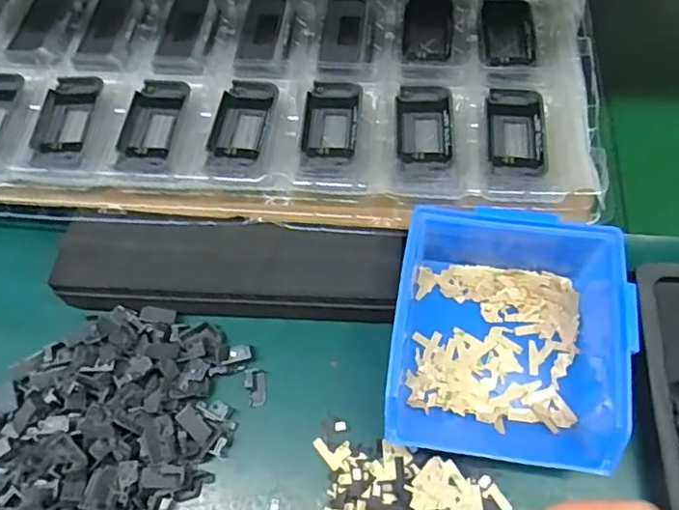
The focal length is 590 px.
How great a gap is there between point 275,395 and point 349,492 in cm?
7.4

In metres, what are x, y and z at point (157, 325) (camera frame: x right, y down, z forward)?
(-0.115, 0.045, 0.383)

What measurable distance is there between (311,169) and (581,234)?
0.167 meters

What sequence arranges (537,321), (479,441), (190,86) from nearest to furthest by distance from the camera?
(479,441) → (537,321) → (190,86)

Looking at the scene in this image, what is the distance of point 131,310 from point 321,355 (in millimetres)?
126

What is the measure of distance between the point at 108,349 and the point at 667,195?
0.422m

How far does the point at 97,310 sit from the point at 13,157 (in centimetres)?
11.2

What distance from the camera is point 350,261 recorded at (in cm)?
36.7

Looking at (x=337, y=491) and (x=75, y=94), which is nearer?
(x=337, y=491)

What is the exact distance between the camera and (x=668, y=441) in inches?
12.36

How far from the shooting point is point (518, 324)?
0.366m

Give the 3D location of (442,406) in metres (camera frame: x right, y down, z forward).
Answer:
(0.062, 0.091, 0.350)

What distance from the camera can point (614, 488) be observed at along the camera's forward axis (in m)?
0.339

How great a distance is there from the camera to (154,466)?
0.335m

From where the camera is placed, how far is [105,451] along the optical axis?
1.116ft

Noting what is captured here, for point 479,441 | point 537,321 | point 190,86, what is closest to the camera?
point 479,441

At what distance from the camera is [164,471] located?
33.5 cm

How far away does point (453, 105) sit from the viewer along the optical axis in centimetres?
38.2

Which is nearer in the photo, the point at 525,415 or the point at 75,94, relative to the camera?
the point at 525,415

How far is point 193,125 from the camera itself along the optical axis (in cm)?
39.6

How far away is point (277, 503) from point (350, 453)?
1.96 inches

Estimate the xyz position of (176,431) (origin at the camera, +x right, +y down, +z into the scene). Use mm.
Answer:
(-94, 101, 344)

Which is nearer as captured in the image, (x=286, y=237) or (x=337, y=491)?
(x=337, y=491)
